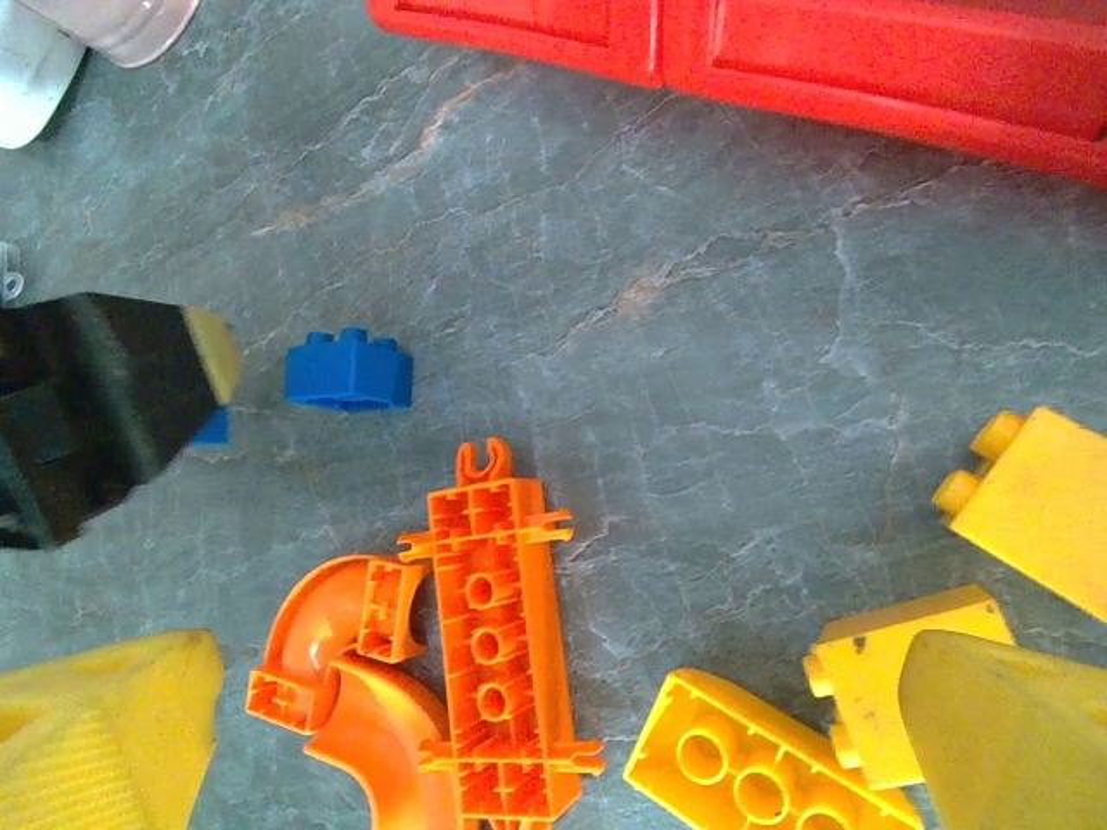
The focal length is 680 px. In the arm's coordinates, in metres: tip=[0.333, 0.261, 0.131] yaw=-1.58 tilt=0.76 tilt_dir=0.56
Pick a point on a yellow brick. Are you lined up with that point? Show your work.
Yellow brick: at (855, 661)
Where the gripper would land if lowered straight down: (743, 589)
Error right in the image ≈ 0.031 m
Error up in the image ≈ -0.012 m
Image right, in the arm's axes = (cos(yaw), sin(yaw)) = (cos(-1.58), sin(-1.58)) = (-0.009, -1.000)
Image up, in the arm's axes = (-sin(yaw), cos(yaw)) = (1.000, -0.009)
Move = error right × image right + error up × image up = 0.031 × (-0.009, -1.000) + (-0.012) × (1.000, -0.009) = (-0.012, -0.031) m
Goal = tip + move = (0.333, 0.261) + (-0.012, -0.031) = (0.321, 0.230) m
Length of the move = √((-0.012)² + (-0.031)²) = 0.033 m
Lined up (within 0.02 m)? 0.033 ≥ 0.02, so no
